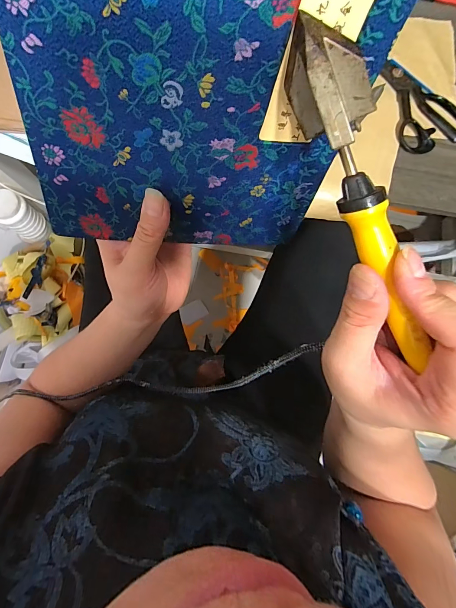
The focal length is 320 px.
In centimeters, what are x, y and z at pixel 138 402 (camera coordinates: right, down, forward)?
(-8.8, 9.0, 31.5)

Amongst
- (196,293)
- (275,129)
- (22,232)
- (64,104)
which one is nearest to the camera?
(64,104)

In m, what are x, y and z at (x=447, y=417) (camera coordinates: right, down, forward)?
(0.093, 0.046, 0.166)

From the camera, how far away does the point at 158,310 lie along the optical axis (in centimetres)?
24.6

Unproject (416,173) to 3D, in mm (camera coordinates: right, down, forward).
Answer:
(265, -191, 465)

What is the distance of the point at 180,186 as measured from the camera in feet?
0.617

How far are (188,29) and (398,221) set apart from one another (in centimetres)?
129.9

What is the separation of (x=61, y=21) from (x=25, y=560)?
272 mm

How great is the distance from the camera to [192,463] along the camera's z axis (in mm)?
285

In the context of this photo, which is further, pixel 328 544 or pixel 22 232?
pixel 22 232

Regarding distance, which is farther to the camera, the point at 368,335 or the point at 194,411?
the point at 194,411

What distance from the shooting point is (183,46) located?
0.122 m

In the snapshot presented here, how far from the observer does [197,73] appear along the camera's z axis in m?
0.133

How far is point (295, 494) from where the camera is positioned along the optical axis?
0.261m

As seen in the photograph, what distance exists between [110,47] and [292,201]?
14.3 centimetres

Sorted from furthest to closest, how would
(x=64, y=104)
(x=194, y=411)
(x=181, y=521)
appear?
1. (x=194, y=411)
2. (x=181, y=521)
3. (x=64, y=104)

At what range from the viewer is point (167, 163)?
6.77 inches

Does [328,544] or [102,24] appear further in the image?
[328,544]

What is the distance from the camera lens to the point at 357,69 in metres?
0.135

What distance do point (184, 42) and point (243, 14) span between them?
2.7cm

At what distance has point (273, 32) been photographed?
0.124m

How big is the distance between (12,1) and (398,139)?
1.637 feet

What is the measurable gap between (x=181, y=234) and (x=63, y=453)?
19.1 centimetres
